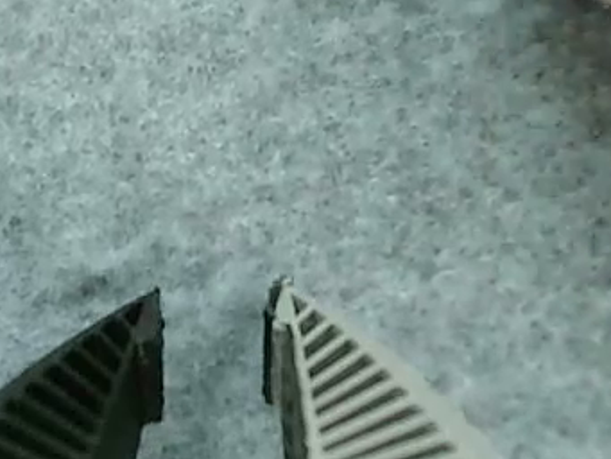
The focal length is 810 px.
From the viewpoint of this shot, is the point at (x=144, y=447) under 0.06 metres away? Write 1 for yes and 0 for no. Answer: 0
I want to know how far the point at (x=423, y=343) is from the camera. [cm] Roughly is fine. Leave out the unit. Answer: 13
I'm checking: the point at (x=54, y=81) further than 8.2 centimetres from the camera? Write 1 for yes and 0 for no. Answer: 1
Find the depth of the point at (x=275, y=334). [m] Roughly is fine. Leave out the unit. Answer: 0.11
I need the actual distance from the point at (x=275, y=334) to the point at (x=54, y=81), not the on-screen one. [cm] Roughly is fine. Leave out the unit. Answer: 6
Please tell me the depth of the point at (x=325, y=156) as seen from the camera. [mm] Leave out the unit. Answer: 129
